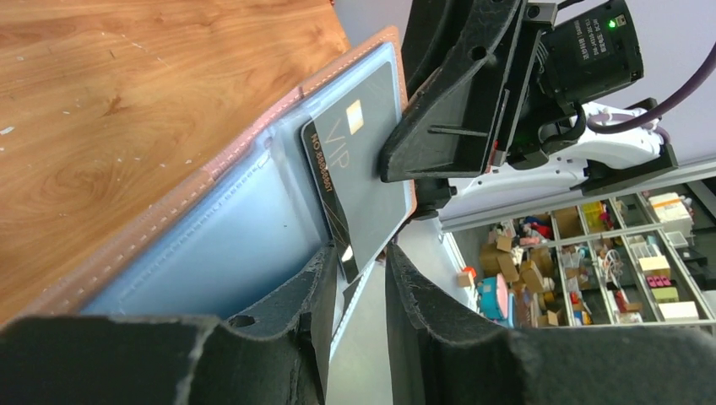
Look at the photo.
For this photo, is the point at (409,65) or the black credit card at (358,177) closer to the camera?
the black credit card at (358,177)

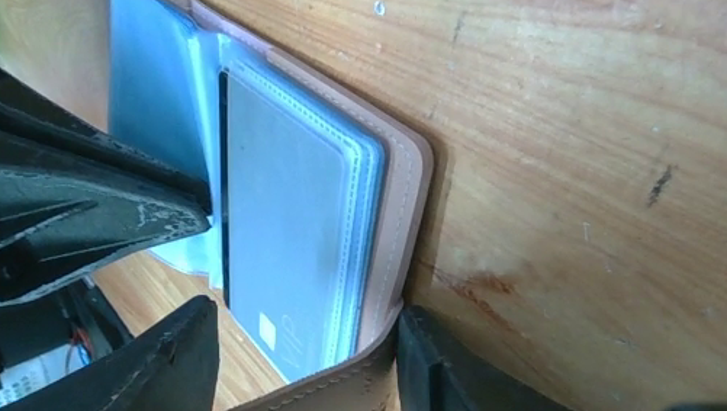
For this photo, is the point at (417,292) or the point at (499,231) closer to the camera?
the point at (499,231)

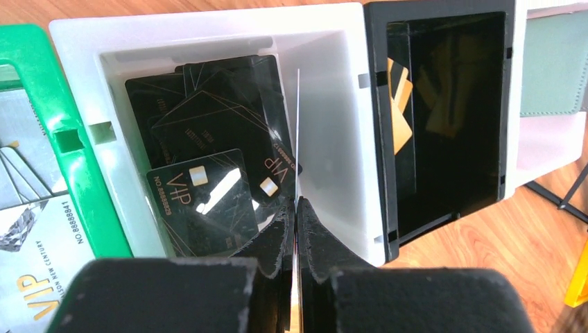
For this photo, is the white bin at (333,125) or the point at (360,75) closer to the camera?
the point at (360,75)

